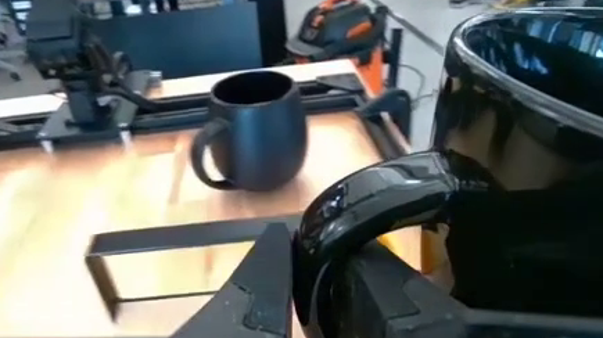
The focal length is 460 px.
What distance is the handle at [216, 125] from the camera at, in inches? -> 17.1 inches.
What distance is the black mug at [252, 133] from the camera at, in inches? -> 17.0 inches.
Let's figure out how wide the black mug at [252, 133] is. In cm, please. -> 10.7 centimeters.
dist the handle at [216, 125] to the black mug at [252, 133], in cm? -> 3.5 centimeters.
